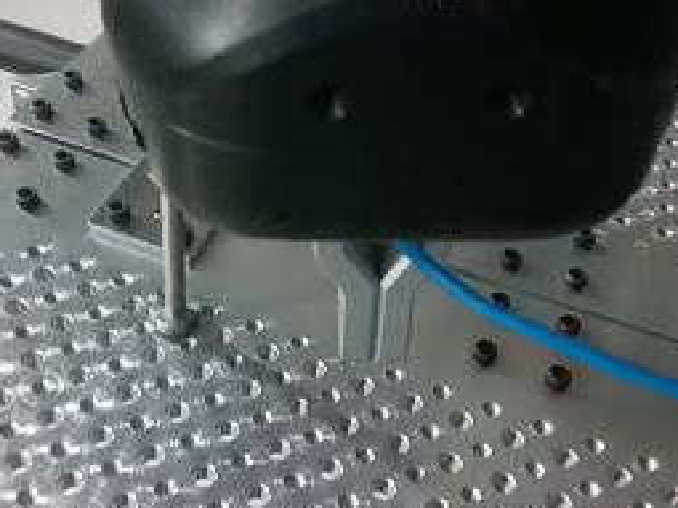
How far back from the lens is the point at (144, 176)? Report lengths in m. Maybe 0.375 metres.
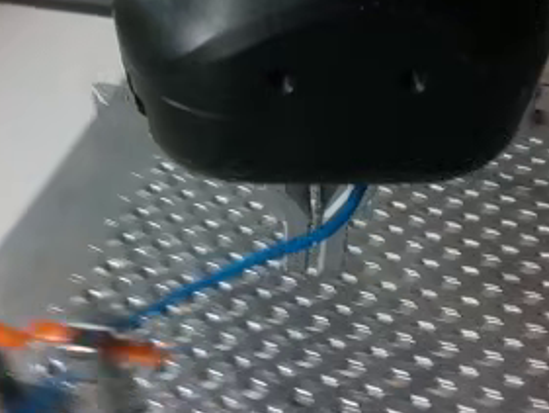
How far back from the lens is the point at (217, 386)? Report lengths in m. Maybe 0.257 metres.
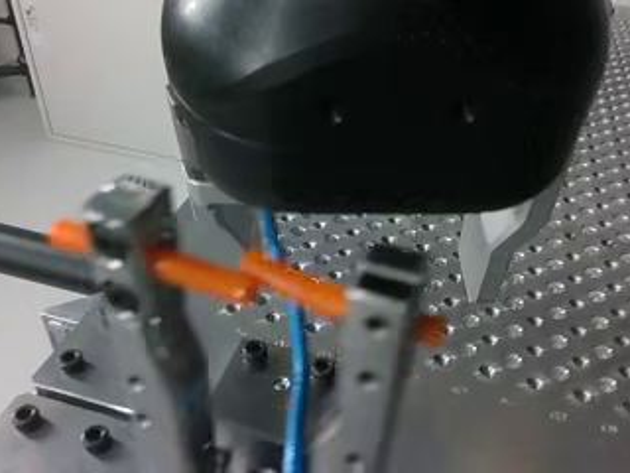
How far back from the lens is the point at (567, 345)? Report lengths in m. Maybe 0.279 metres.
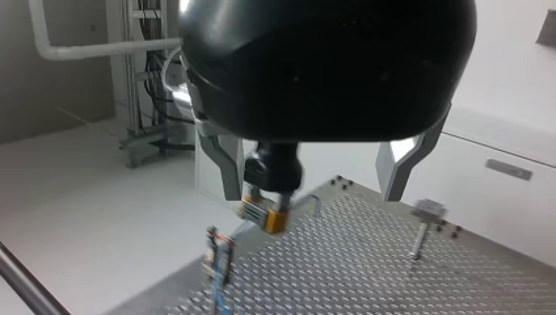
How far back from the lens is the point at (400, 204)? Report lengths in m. Maybe 0.844 metres.
